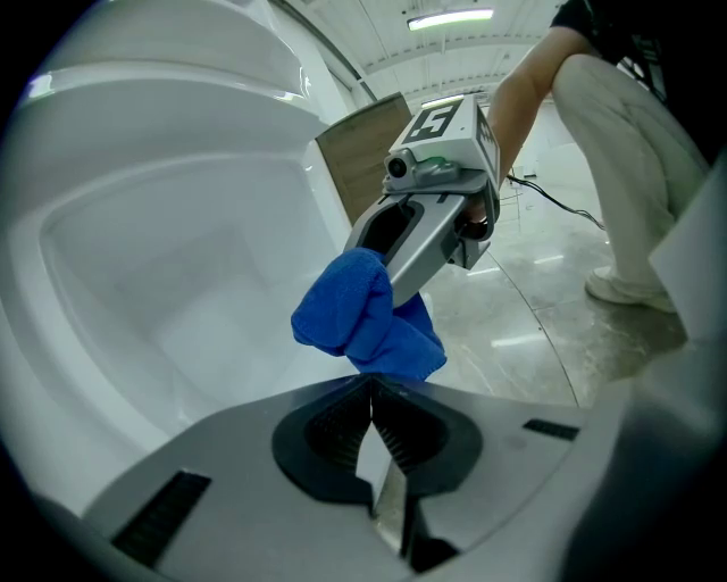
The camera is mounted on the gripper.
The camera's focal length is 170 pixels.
The surface at (361, 224) has a depth from the camera of 0.155 m.
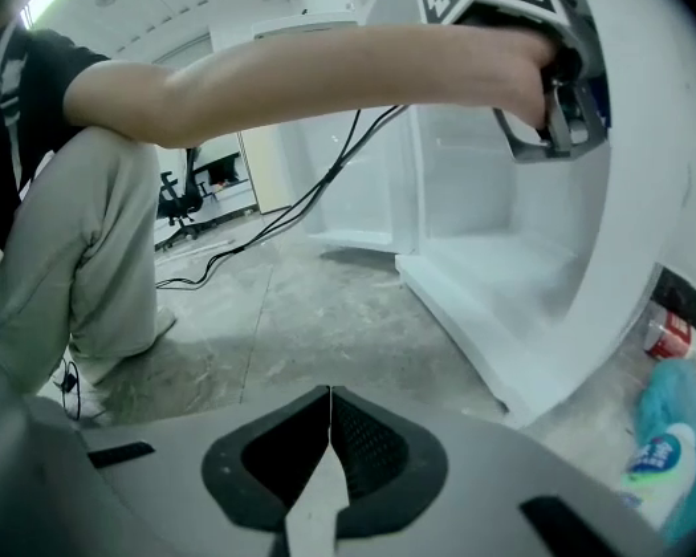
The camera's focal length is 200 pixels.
The surface at (465, 170) has a depth from the camera of 0.262 m.
